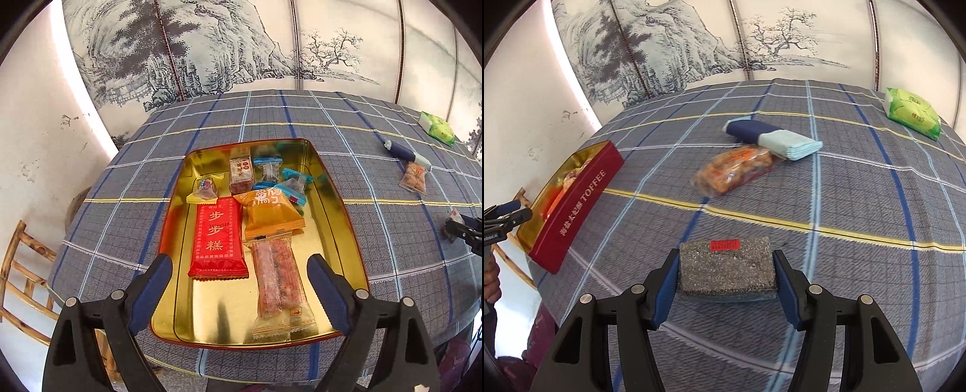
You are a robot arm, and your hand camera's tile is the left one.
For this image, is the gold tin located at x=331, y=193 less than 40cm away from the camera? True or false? true
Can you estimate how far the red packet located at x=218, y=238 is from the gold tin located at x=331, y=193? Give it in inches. roughly 5.3in
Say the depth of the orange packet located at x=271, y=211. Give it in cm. roughly 19.6cm
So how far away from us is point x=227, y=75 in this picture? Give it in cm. roughly 61.6cm
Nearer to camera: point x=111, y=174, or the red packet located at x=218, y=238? the red packet located at x=218, y=238
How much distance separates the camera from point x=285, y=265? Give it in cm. roughly 16.5cm
